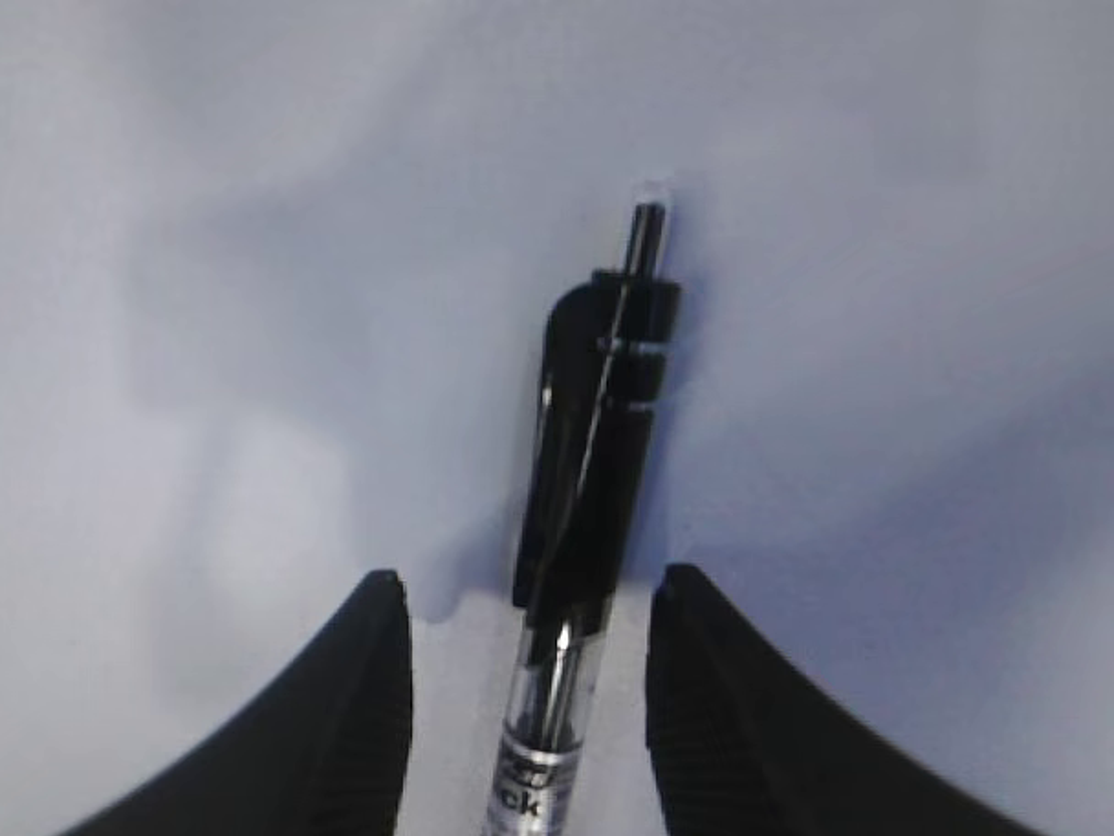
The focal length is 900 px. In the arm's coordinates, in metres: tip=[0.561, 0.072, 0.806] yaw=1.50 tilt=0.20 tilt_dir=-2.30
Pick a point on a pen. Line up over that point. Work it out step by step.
Pen: pixel (581, 550)
Spot straight below the gripper: (523, 591)
Error right in the picture ≈ 0.009 m
Error up in the picture ≈ 0.007 m
Picture right, in the arm's axes = (cos(yaw), sin(yaw)) = (cos(1.50), sin(1.50)) = (0.071, 0.997)
Picture up, in the arm's axes = (-sin(yaw), cos(yaw)) = (-0.997, 0.071)
Move = error right × picture right + error up × picture up = 0.009 × (0.071, 0.997) + 0.007 × (-0.997, 0.071) = (-0.006, 0.009) m
Goal = tip + move = (0.561, 0.072) + (-0.006, 0.009) = (0.555, 0.081) m
Distance to move = √((-0.006)² + 0.009²) = 0.011 m
Lined up to begin with (within 0.02 m)? 0.011 < 0.02, so yes
